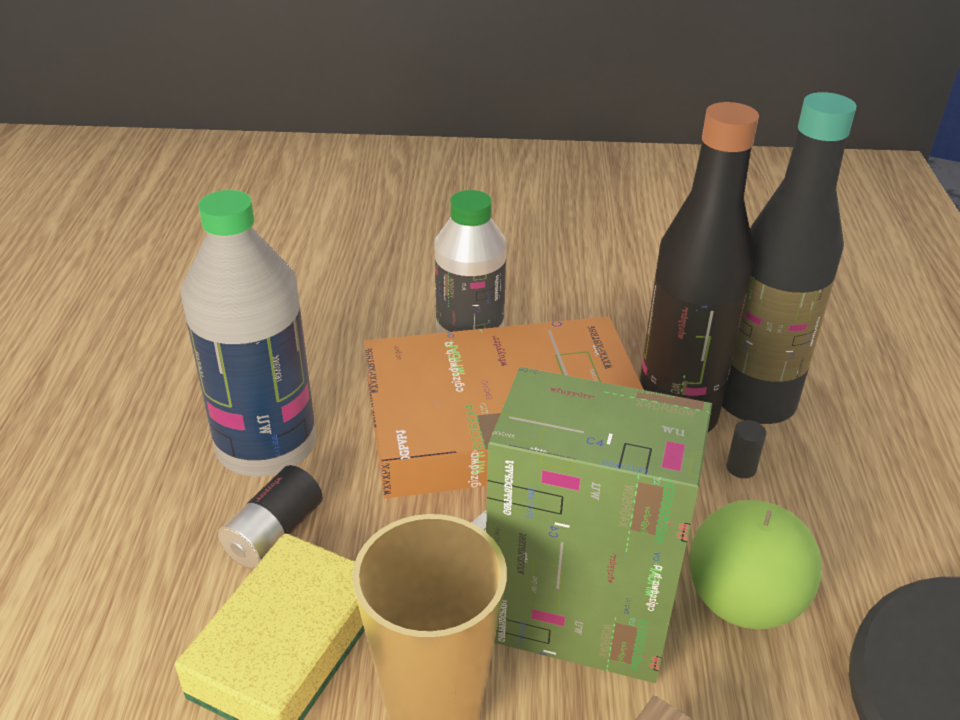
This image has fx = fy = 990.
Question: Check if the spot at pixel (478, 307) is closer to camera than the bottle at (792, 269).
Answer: No

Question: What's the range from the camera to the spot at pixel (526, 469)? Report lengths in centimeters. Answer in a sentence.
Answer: The distance between the lens and the spot at pixel (526, 469) is 47.1 cm.

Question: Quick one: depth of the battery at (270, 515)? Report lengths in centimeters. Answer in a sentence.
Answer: From where the picture was taken, the battery at (270, 515) is about 59.7 cm away.

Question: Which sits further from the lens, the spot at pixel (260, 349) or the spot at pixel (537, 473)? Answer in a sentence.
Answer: Of the spot at pixel (537, 473) and the spot at pixel (260, 349), the more distant from the viewpoint is the spot at pixel (260, 349).

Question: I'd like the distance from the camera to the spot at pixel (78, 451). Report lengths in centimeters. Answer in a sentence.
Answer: Seen from the camera, the spot at pixel (78, 451) lies at a depth of 68.0 cm.

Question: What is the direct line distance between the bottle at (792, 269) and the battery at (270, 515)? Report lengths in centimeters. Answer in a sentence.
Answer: The segment joining the bottle at (792, 269) and the battery at (270, 515) has a length of 35.8 cm.

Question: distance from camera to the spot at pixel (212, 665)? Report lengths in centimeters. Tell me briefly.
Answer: The spot at pixel (212, 665) sits 51.4 cm from the camera.

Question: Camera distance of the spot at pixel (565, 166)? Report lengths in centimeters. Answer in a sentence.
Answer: The camera is separated from the spot at pixel (565, 166) by 100.5 cm.

